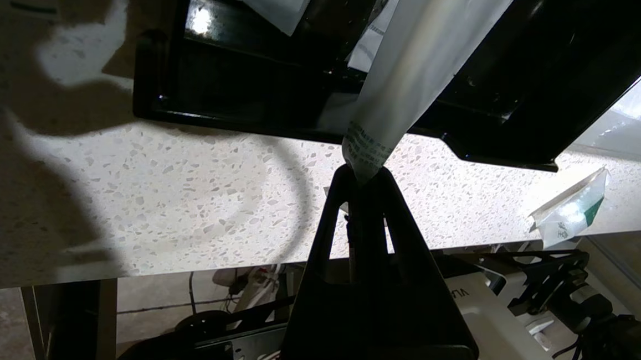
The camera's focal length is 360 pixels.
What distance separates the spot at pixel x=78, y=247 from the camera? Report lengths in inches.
It's 7.3 inches away.
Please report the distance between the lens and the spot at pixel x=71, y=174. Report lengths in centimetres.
Looks like 15.6 centimetres.
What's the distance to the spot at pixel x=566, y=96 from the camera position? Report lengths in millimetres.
190 millimetres.
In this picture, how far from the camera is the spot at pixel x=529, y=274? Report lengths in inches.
Estimated at 23.3 inches.
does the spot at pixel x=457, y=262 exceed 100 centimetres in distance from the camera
Nope
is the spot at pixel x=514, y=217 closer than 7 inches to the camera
Nope
